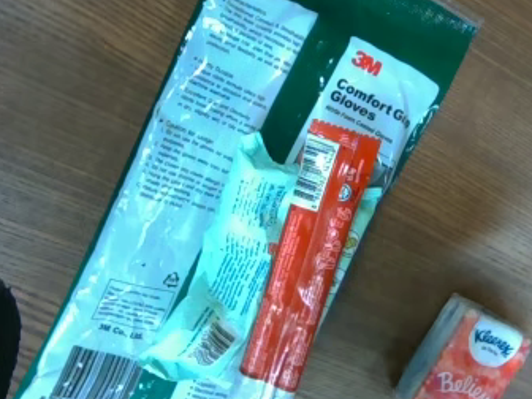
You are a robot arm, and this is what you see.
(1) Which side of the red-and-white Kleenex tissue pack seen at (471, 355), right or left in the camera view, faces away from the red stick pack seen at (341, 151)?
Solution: right
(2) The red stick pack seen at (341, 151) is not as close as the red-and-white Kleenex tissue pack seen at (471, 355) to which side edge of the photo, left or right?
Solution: right
